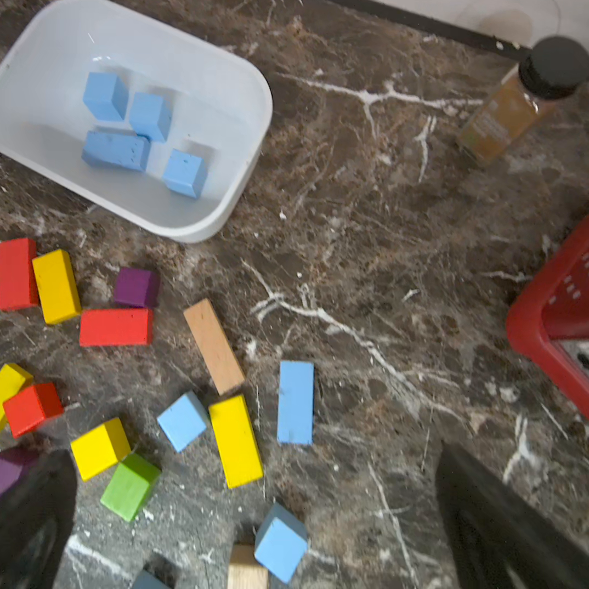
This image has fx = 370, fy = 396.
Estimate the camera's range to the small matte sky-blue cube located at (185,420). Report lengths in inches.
11.6

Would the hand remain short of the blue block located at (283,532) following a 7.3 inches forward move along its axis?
nope

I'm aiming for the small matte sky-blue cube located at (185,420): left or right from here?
left

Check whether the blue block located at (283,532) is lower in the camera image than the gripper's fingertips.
yep

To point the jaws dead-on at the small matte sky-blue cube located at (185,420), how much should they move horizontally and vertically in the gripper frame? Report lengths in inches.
2.2 to the left / 6.0 down

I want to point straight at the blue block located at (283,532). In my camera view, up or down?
down

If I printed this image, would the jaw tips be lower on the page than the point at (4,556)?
nope

